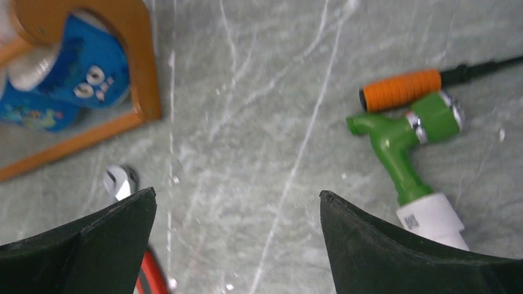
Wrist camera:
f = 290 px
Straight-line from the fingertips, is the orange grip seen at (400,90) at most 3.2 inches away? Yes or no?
No.

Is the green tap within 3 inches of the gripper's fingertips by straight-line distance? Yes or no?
No.

